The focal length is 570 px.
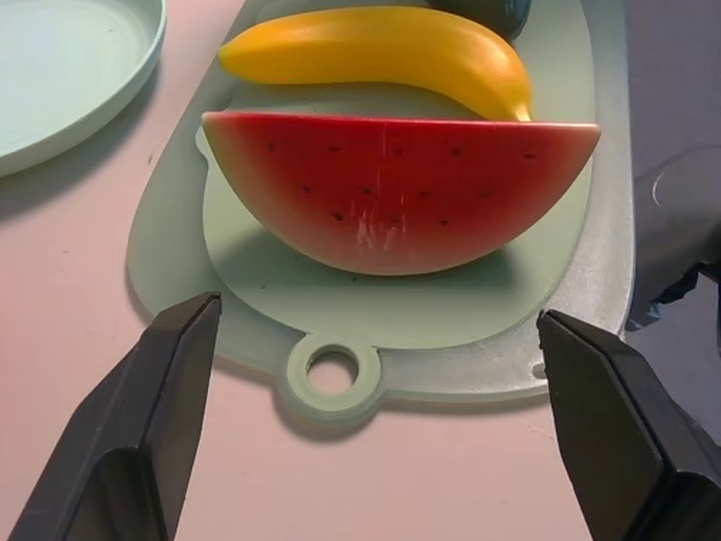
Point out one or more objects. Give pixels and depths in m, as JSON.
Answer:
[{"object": "watermelon", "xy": [399, 187], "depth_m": 0.193}]

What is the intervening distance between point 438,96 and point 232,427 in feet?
0.61

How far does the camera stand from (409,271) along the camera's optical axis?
0.21 meters

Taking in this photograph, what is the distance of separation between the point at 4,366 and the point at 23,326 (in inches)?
0.73

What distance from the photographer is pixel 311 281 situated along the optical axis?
0.23 metres

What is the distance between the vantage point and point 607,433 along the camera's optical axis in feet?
0.31

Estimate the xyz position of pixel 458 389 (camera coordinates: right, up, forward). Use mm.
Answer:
(34, -42, 201)

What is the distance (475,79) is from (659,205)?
0.900ft

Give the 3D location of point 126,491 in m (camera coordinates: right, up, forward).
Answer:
(-0.034, -0.032, 0.079)

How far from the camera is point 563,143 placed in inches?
7.17

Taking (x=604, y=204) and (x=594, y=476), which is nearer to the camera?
(x=594, y=476)

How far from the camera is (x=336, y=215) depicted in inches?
7.89

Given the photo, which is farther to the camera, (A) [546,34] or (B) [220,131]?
(A) [546,34]

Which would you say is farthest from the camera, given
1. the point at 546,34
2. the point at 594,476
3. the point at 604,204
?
the point at 546,34

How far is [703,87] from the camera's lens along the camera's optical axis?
123.6 cm

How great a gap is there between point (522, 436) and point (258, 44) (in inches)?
8.41

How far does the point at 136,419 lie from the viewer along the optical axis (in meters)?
0.08

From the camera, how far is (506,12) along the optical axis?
0.967ft
